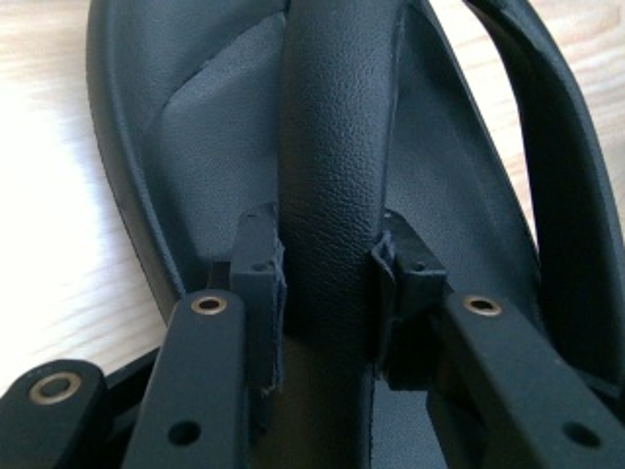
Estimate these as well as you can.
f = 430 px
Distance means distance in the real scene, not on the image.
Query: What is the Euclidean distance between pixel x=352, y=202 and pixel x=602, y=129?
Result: 274 mm
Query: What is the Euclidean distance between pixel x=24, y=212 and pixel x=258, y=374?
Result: 109 mm
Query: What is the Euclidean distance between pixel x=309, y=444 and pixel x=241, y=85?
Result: 97 mm
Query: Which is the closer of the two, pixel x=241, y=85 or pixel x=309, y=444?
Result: pixel x=309, y=444
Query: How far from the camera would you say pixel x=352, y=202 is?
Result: 85 mm
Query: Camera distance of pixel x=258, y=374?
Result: 75 mm
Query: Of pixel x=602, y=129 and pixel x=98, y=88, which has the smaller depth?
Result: pixel x=98, y=88
